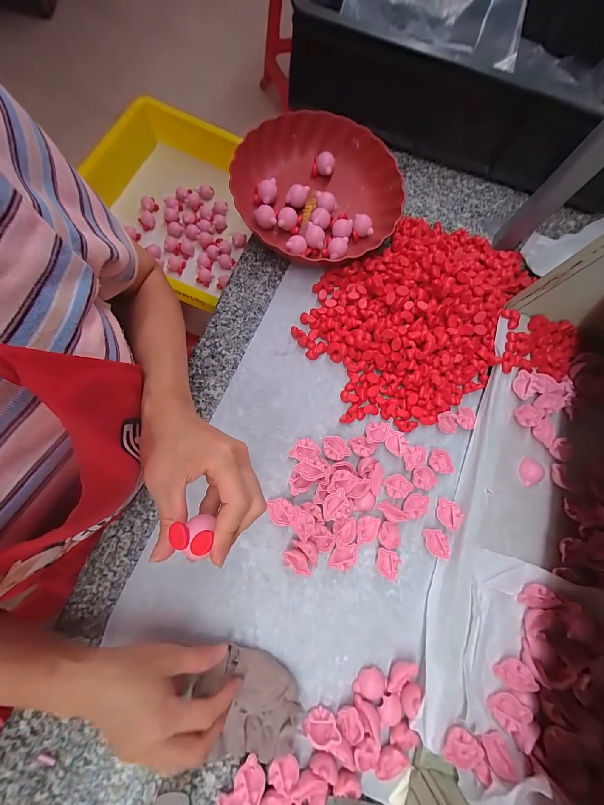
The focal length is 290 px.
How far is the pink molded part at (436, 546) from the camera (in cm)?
35.7
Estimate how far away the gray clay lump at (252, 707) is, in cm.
29.4
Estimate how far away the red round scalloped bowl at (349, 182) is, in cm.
43.9
